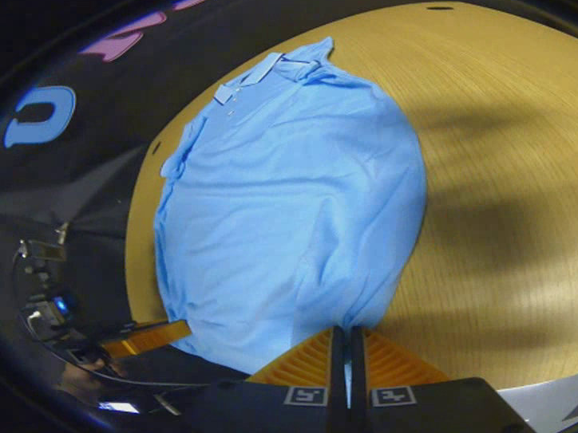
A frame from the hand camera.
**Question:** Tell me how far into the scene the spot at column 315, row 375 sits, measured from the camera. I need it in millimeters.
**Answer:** I'd estimate 85 millimeters.

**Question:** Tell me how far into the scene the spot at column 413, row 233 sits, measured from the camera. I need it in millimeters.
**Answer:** I'd estimate 148 millimeters.

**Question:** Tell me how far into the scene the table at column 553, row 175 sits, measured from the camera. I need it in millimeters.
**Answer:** I'd estimate 92 millimeters.

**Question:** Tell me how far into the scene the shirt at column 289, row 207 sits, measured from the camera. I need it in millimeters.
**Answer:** I'd estimate 226 millimeters.

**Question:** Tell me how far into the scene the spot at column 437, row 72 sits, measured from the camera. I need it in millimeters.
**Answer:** I'd estimate 167 millimeters.

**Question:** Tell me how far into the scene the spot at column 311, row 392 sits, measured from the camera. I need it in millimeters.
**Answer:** I'd estimate 67 millimeters.

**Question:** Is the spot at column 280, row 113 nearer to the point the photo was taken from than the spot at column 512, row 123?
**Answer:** No.

